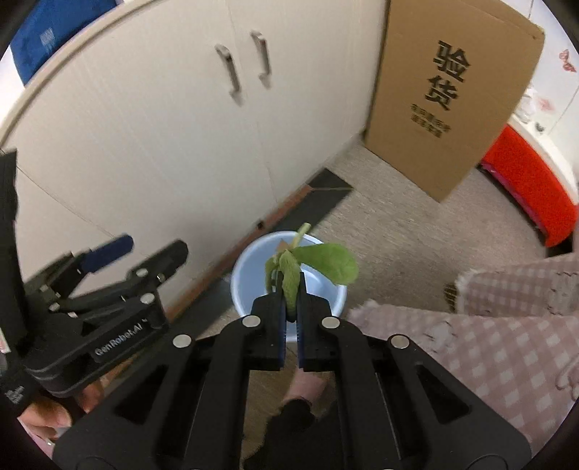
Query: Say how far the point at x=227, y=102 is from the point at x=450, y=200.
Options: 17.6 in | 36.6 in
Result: 36.6 in
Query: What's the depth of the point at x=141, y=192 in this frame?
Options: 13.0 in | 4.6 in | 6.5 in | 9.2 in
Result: 13.0 in
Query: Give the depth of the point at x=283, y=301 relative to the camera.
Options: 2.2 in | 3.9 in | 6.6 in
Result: 3.9 in
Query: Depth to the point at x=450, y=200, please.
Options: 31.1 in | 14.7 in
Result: 31.1 in
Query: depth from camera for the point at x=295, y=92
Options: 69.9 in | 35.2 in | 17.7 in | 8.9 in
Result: 17.7 in
